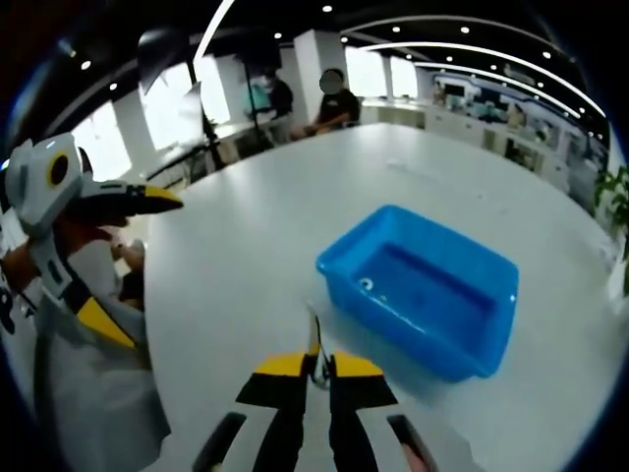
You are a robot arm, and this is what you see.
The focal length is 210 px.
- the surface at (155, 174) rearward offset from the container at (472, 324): 330 mm
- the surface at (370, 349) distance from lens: 165 mm
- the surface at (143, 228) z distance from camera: 2030 mm
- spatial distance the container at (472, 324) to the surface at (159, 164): 942 mm
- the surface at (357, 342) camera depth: 172 mm
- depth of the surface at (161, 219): 436 mm
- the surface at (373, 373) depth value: 77 mm
